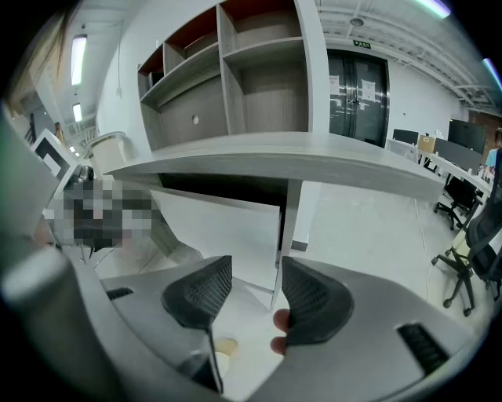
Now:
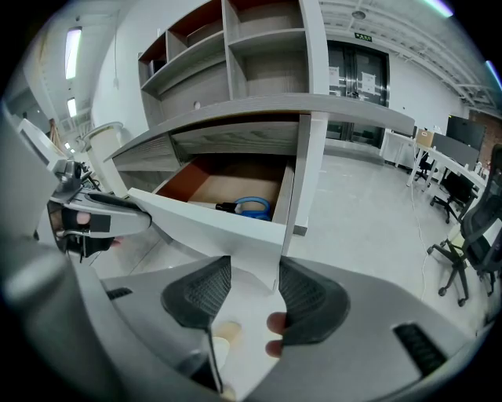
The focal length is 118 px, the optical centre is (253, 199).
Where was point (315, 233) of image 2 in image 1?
[316, 247]
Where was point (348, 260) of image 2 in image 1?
hidden
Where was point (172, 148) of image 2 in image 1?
[159, 178]
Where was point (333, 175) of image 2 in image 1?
[335, 185]
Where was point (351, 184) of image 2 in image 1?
[352, 194]
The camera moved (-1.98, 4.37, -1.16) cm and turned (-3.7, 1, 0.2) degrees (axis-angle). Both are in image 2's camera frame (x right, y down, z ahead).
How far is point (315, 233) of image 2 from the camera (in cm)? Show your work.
Match in image 1: (316, 247)
Lens distortion: too large to triangulate
Depth ~ 76.8 cm
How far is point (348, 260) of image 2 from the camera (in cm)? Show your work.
Match in image 1: hidden, so can't triangulate
Depth ~ 57.2 cm
